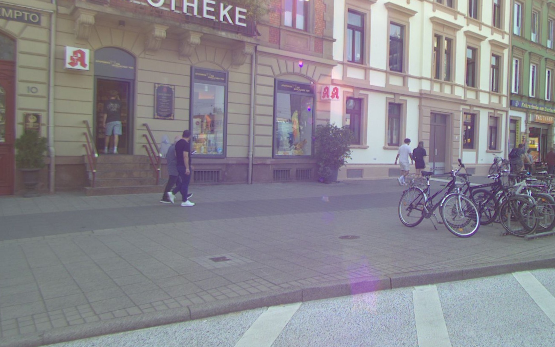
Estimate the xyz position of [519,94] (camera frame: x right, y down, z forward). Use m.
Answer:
(14.94, -4.64, 24.77)

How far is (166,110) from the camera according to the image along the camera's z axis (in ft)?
42.4

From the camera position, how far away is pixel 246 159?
568 inches

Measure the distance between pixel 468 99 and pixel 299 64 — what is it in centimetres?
1106

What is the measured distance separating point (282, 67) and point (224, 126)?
3064mm

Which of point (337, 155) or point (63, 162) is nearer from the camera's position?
point (63, 162)

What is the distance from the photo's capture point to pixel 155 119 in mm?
12760

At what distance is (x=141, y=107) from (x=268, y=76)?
4377 mm

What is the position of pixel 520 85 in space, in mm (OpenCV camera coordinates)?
(15207, -5280, 25142)

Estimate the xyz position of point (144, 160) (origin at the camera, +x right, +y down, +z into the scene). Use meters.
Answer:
(-3.74, -0.36, 12.40)

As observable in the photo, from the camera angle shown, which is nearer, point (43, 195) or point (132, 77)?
point (43, 195)

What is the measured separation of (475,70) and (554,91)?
9441 millimetres

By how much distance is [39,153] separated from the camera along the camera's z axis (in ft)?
35.4

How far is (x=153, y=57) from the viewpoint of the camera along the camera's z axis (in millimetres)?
12638

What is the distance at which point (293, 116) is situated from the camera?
16.0 meters

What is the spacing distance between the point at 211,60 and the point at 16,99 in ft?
17.5

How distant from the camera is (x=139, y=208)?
8.92 meters

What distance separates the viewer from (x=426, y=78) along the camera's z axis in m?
19.4

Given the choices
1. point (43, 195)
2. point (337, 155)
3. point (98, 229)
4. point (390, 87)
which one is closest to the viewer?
point (98, 229)

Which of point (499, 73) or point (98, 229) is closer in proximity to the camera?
point (98, 229)

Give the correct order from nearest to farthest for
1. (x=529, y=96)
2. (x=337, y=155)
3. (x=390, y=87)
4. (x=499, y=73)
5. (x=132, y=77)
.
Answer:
(x=132, y=77) → (x=337, y=155) → (x=390, y=87) → (x=499, y=73) → (x=529, y=96)

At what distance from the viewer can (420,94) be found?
1925 centimetres

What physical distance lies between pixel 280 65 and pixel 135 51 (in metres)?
4.85
